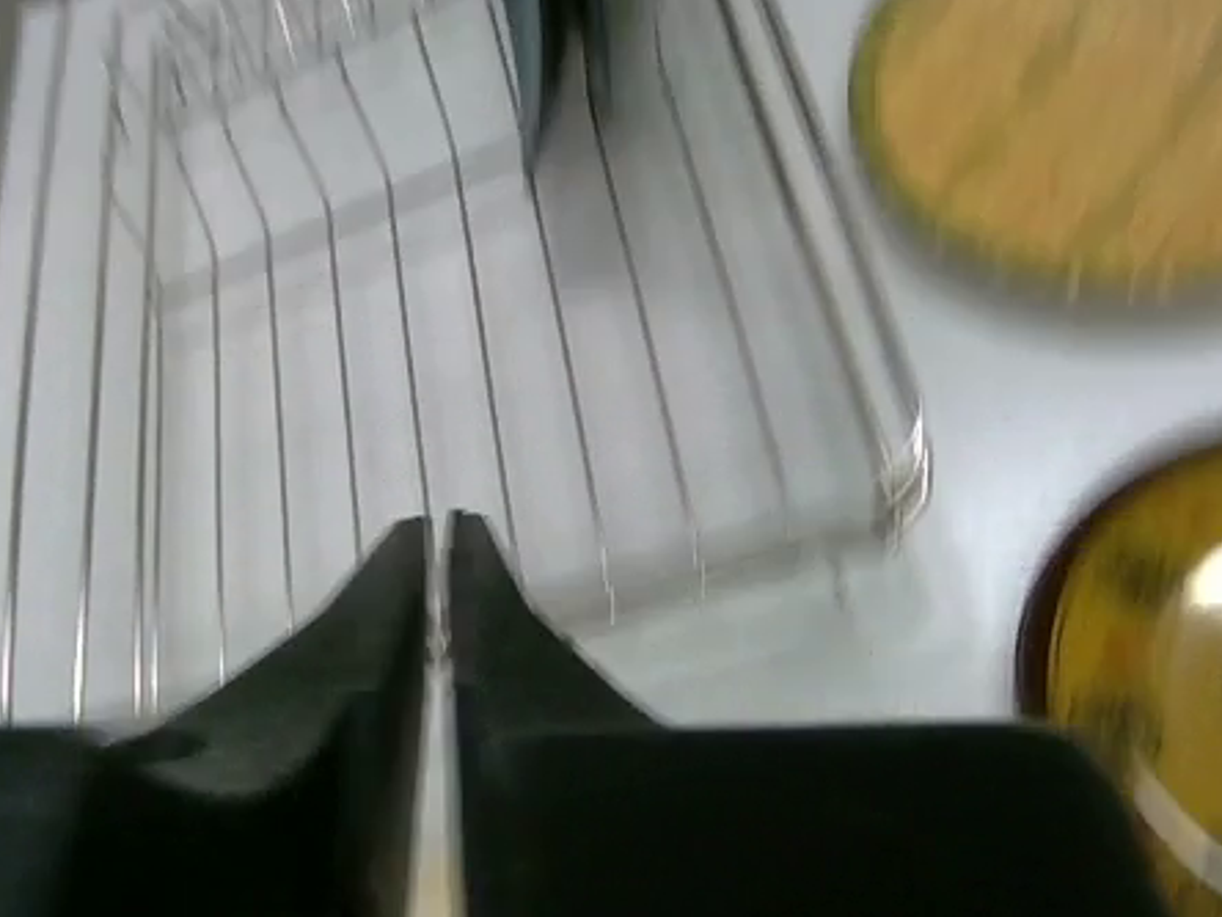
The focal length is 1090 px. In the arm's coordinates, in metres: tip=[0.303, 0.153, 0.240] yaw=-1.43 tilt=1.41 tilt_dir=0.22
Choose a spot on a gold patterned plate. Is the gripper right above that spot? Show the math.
Gold patterned plate: pixel (1107, 64)
Going straight down, the gripper lands at: (795, 791)
Gap right in the image ~ 0.137 m
Gap up in the image ~ 0.210 m
Image right, in the arm's axes = (cos(yaw), sin(yaw)) = (cos(-1.43), sin(-1.43)) = (0.140, -0.990)
Image up, in the arm's axes = (-sin(yaw), cos(yaw)) = (0.990, 0.140)
Move = gap right * image right + gap up * image up = 0.137 * (0.140, -0.990) + 0.210 * (0.990, 0.140) = (0.227, -0.106) m
New position = tip + move = (0.303, 0.153) + (0.227, -0.106) = (0.530, 0.047) m
Distance to move = sqrt(0.227**2 + (-0.106)**2) = 0.251 m
Lined up (within 0.02 m)? 0.251 >= 0.02, so no
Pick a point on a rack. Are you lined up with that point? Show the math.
Rack: pixel (282, 312)
Going straight down, the gripper lands at: (795, 791)
Gap right in the image ~ -0.189 m
Gap up in the image ~ 0.216 m
Image right, in the arm's axes = (cos(yaw), sin(yaw)) = (cos(-1.43), sin(-1.43)) = (0.140, -0.990)
Image up, in the arm's axes = (-sin(yaw), cos(yaw)) = (0.990, 0.140)
Move = gap right * image right + gap up * image up = -0.189 * (0.140, -0.990) + 0.216 * (0.990, 0.140) = (0.187, 0.217) m
New position = tip + move = (0.303, 0.153) + (0.187, 0.217) = (0.490, 0.370) m
Distance to move = sqrt(0.187**2 + 0.217**2) = 0.286 m
Lined up (within 0.02 m)? 0.286 >= 0.02, so no
